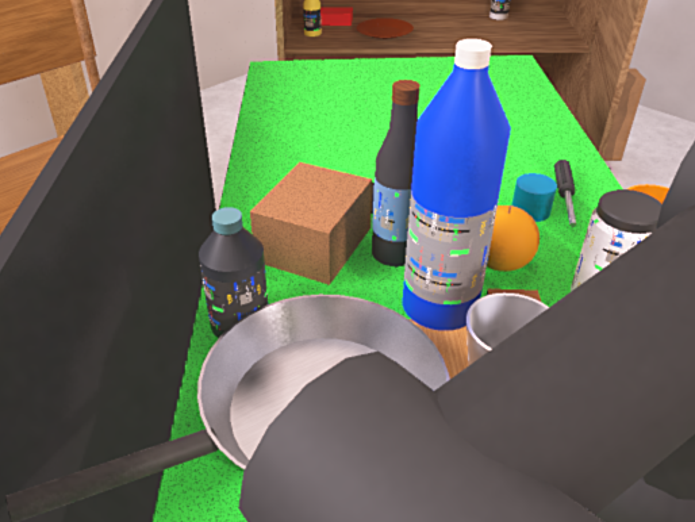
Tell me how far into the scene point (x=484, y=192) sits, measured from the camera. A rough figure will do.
Looks like 64 cm.
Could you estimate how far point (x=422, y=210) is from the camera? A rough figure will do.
Estimated at 66 cm.
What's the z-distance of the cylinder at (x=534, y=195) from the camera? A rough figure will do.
About 89 cm from the camera.
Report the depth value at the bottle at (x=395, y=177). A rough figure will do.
Maybe 75 cm.
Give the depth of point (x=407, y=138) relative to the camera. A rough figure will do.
Roughly 74 cm.
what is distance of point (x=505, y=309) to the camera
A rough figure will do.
I'd say 67 cm.
